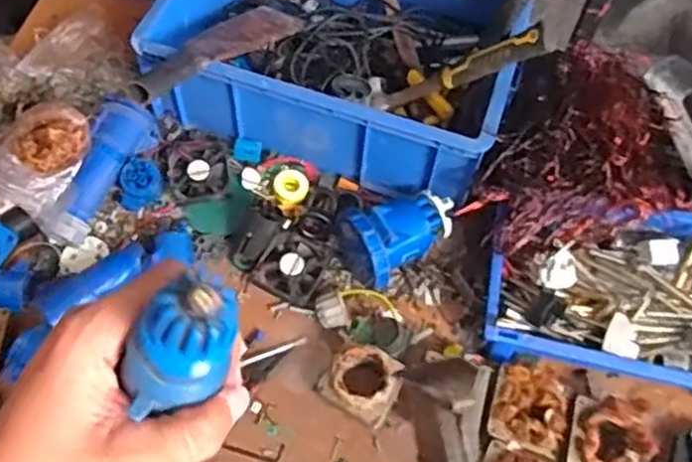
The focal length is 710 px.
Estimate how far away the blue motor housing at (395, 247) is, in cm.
90.1
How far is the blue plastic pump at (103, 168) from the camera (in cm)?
95.1
